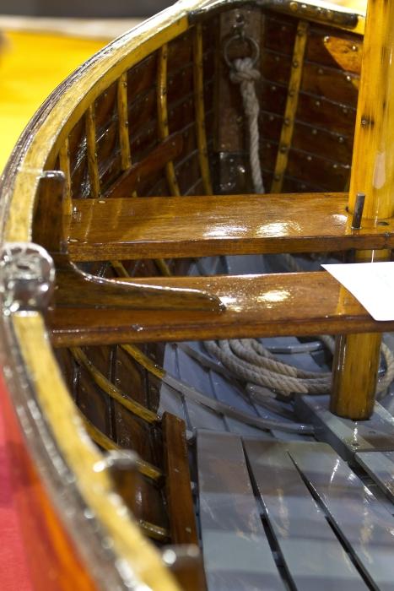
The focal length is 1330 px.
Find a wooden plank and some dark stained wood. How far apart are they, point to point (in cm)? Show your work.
Wooden plank: pixel (177, 482), depth ≈ 214.6 cm
Dark stained wood: pixel (124, 293), depth ≈ 192.7 cm
Gap across the image ≈ 31.4 cm
Depth gap = 214.6 - 192.7 = 21.9 cm
Straight-line distance = sqrt(gap across the image^2 + depth gap^2) = sqrt(31.4^2 + 21.9^2) = 38.3 cm
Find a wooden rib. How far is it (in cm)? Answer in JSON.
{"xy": [291, 106], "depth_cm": 295.1}
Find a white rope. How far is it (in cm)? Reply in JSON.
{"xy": [251, 113], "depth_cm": 295.8}
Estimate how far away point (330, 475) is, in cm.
223.1
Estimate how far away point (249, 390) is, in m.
2.562
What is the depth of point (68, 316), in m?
1.909
